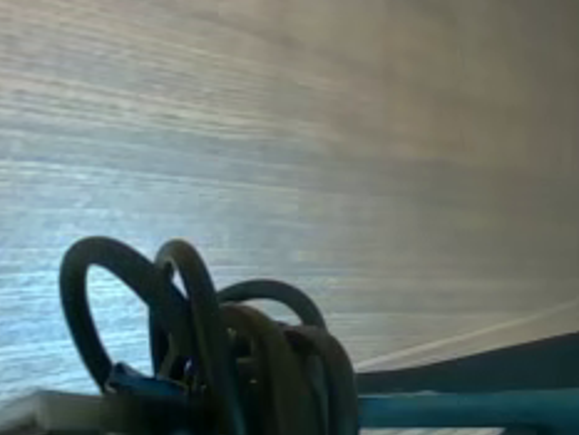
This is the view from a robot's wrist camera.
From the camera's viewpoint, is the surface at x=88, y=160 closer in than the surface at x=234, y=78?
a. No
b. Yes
b

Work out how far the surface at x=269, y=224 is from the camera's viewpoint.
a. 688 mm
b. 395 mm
b

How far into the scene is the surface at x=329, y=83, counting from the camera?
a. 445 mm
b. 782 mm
a

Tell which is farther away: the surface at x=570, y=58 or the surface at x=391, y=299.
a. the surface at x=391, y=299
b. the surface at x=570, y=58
b

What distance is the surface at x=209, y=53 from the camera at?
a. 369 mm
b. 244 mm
a

